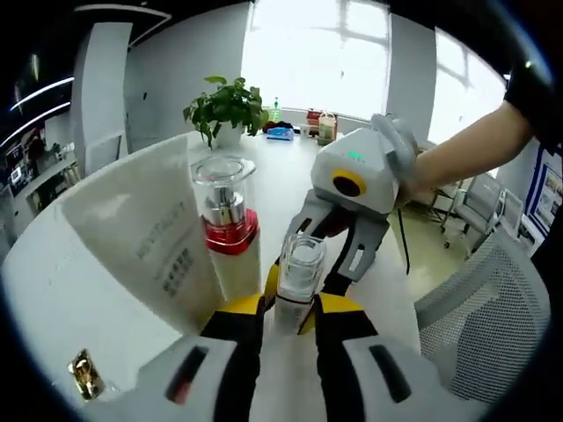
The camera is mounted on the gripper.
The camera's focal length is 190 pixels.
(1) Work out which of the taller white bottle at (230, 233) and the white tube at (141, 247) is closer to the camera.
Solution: the white tube
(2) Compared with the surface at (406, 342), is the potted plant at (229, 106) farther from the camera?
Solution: yes
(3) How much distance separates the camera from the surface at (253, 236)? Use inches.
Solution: 4.7 in
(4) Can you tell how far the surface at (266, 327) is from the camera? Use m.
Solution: 0.173 m
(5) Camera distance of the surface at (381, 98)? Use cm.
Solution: 172.2 cm
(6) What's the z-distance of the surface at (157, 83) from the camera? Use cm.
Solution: 185.6 cm
